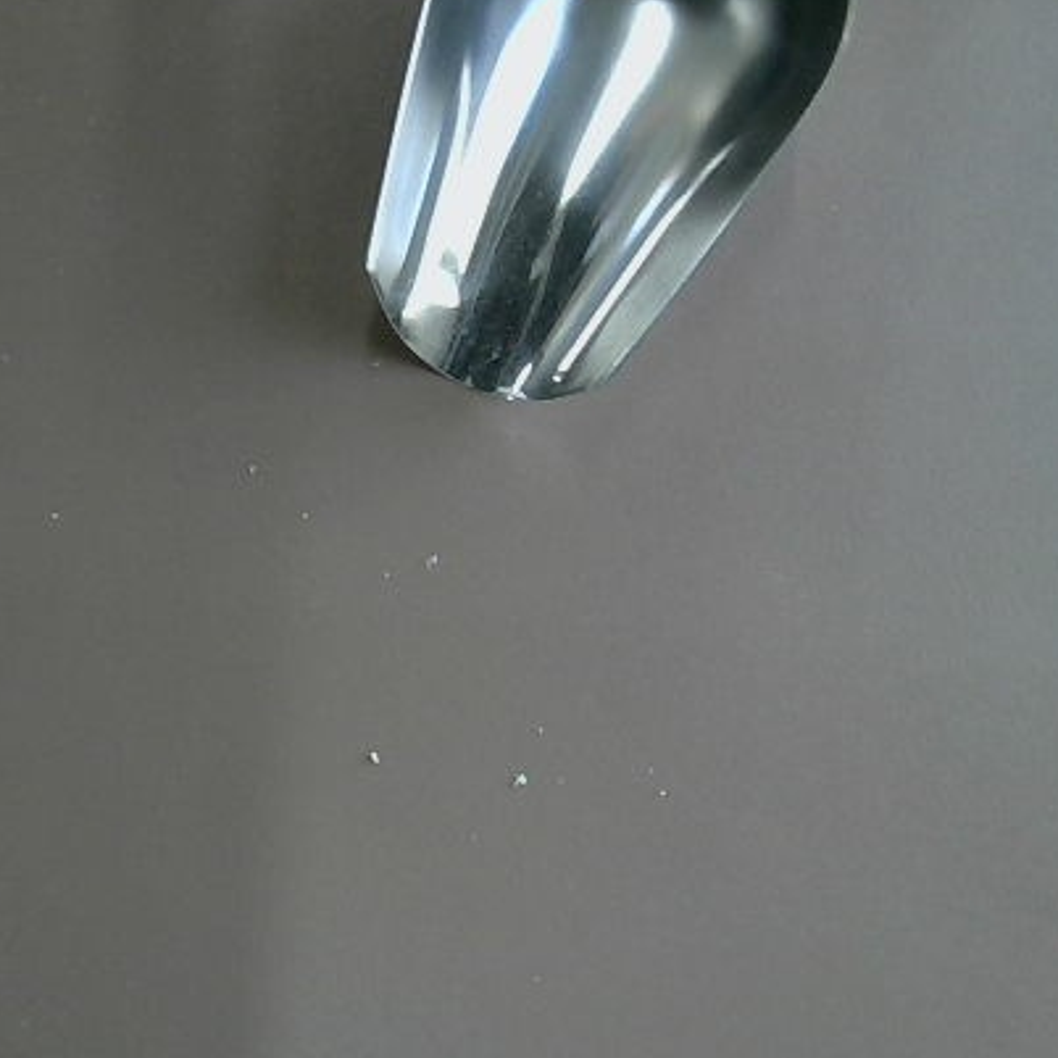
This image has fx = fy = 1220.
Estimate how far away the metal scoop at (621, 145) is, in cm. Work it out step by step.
True size ≈ 8.7 cm
Opposite edges: (402, 94), (753, 177)
Apparent size = sqrt((753 - 402)^2 + (177 - 94)^2) = 361 px
Distance from the camera = focal length * true size / apparent size = 1220 * 8.7 / 361 = 29.4 cm
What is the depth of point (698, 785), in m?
0.324
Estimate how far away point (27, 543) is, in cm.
32.4
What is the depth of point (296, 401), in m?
0.324
